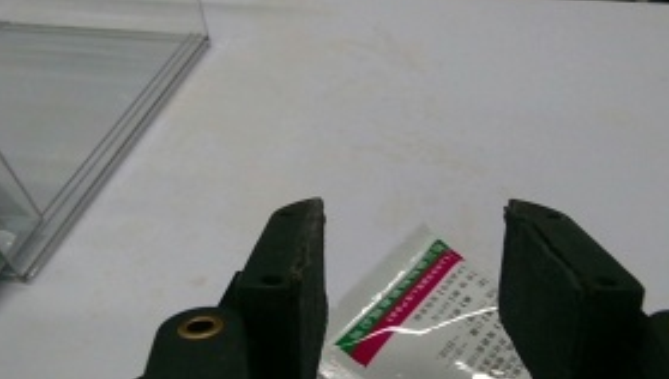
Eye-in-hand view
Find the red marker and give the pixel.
Can't see any red marker
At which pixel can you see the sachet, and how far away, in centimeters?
440,358, 16.9 cm
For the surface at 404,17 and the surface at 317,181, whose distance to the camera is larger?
The surface at 404,17
